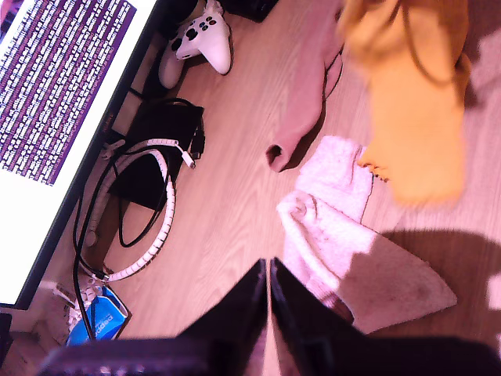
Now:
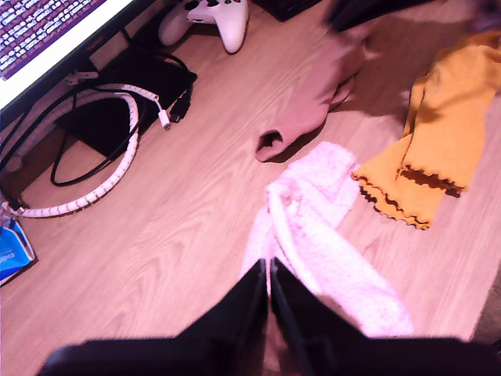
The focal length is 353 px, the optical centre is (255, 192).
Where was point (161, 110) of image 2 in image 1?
[183, 152]
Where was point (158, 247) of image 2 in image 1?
[216, 278]
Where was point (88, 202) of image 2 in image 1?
[152, 255]
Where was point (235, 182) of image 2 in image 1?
[261, 199]
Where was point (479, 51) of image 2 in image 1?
out of view
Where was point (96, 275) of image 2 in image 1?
[176, 315]
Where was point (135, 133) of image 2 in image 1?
[169, 181]
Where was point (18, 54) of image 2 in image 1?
[53, 161]
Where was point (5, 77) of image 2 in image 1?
[52, 183]
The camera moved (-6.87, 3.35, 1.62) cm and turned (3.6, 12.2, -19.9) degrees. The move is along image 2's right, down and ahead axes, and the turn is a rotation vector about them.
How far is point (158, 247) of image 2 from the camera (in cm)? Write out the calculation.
In image 1: (216, 278)
Lens distortion: small
Without the rotation = (216, 278) rotated by (-3.6, -12.2, 19.9) degrees = (103, 274)
Parallax in x = 103 - 158 = -55 px
Pixels from centre = 103 - 255 = -152 px
Depth = (focal length * move right - pixels from centre * move ahead) / parallax = (353 * (-6.87) - (-152) * 1.62) / (-55) = (-2425.11 - (-246.24)) / (-55) = -2178.87 / (-55) = 39.6 cm
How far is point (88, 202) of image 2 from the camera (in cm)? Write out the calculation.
In image 1: (152, 255)
Lens distortion: small
Without the rotation = (152, 255) rotated by (-3.6, -12.2, 19.9) degrees = (42, 228)
Parallax in x = 42 - 88 = -46 px
Pixels from centre = 42 - 255 = -213 px
Depth = (focal length * move right - pixels from centre * move ahead) / parallax = (353 * (-6.87) - (-213) * 1.62) / (-46) = (-2425.11 - (-345.06)) / (-46) = -2080.05 / (-46) = 45.2 cm
